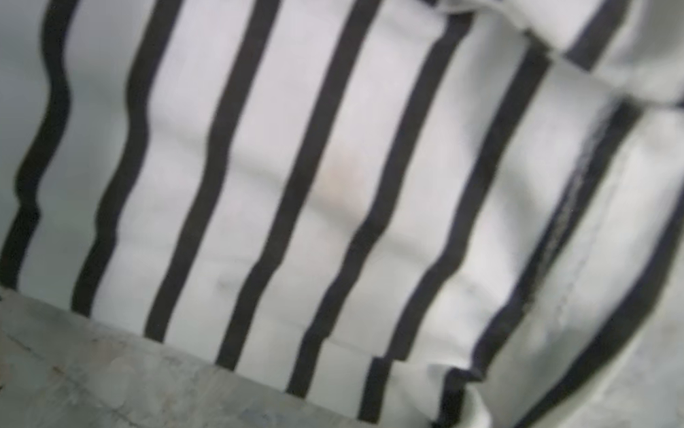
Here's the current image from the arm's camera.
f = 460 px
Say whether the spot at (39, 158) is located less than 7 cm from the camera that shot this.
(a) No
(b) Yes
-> a
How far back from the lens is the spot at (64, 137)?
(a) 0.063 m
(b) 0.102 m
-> b
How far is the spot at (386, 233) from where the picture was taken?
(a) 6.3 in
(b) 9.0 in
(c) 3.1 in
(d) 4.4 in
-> d
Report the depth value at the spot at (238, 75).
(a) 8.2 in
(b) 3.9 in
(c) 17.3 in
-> b
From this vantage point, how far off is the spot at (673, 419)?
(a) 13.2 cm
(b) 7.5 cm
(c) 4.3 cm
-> a
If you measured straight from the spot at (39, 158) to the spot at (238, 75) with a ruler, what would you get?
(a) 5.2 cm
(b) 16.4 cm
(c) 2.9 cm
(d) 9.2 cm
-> a
